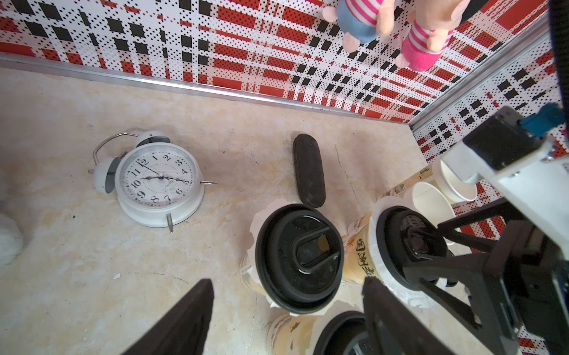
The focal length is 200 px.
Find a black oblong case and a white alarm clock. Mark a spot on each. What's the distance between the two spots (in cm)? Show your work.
Black oblong case: at (309, 170), depth ≈ 41.3 cm
White alarm clock: at (160, 181), depth ≈ 28.7 cm
Difference in the image plane ≈ 22.8 cm
Depth difference = 41.3 - 28.7 = 12.6 cm
Distance = sqrt(difference in the image plane^2 + depth difference^2) = sqrt(22.8^2 + 12.6^2) = 26.0 cm
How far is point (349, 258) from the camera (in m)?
0.27
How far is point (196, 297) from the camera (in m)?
0.08
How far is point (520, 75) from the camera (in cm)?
52.6
